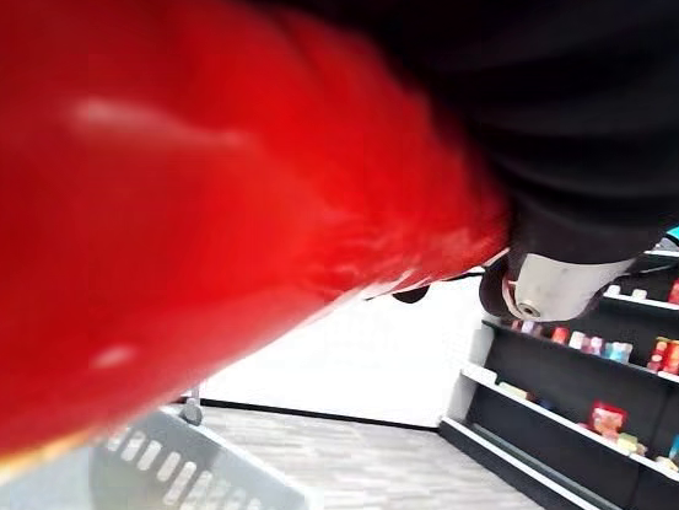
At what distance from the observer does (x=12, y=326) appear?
0.102 feet

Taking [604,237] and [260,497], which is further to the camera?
[260,497]

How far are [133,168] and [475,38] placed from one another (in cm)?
6.9

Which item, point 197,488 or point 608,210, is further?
point 197,488

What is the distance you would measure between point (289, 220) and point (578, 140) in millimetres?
78

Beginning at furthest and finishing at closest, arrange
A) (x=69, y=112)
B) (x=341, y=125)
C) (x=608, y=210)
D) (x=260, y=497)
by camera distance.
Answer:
(x=260, y=497)
(x=608, y=210)
(x=341, y=125)
(x=69, y=112)

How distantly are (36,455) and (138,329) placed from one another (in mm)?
19

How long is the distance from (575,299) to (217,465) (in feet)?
0.848

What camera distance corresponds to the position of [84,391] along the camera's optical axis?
0.037 metres

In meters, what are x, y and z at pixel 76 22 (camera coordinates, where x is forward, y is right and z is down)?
(0.034, -0.023, -0.020)

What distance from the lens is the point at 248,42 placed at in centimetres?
4.6

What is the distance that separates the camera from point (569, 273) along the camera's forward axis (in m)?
0.148

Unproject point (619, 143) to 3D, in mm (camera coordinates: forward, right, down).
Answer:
(85, 62, -24)

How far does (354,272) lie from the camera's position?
0.066 metres

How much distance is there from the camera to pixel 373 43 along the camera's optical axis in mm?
63

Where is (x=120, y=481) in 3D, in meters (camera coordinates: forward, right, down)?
(0.263, -0.162, 0.167)

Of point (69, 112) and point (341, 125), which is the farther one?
point (341, 125)

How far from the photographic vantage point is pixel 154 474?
0.267 meters

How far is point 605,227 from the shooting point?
115 mm

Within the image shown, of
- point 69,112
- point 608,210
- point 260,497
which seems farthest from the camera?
point 260,497

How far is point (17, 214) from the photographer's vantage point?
0.031m

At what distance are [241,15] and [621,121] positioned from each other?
77mm
